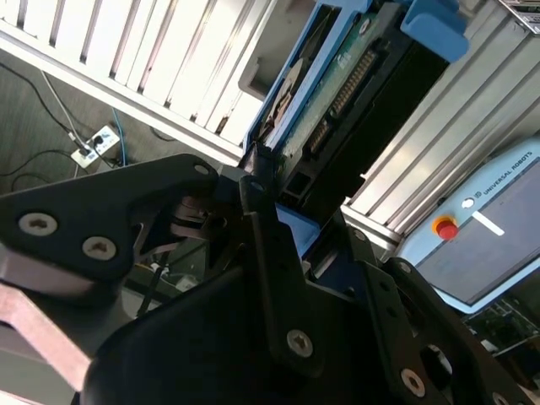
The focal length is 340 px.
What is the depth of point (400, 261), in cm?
12.4
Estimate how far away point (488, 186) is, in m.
0.490
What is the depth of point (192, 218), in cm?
10.7
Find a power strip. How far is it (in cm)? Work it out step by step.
Position in the image: (111, 139)
Opposite edges: (89, 140), (103, 156)
Span in the image = √((103 − 89)² + (156 − 140)²) = 21 px
Real span ≈ 8.5 cm
Distance = focal length × real span ÷ span in the image = 340 × 8.5 ÷ 21 = 137.6 cm
